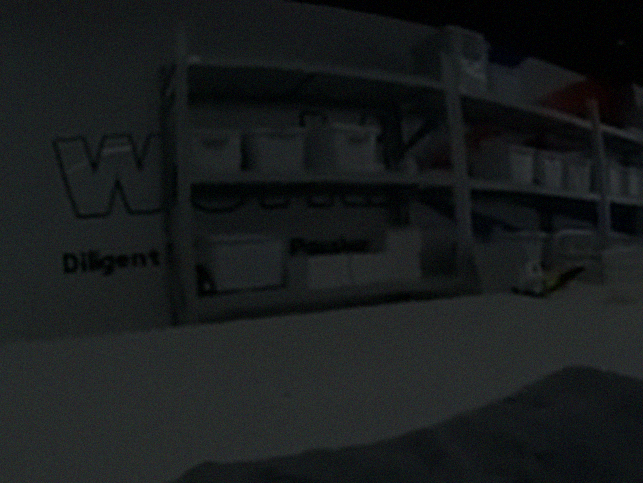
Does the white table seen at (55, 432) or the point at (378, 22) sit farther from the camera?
the point at (378, 22)
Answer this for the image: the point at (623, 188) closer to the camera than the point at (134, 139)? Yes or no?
no
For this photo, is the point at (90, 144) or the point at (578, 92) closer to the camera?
the point at (90, 144)
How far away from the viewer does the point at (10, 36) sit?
7.3 ft
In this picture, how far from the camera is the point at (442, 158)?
11.2 ft
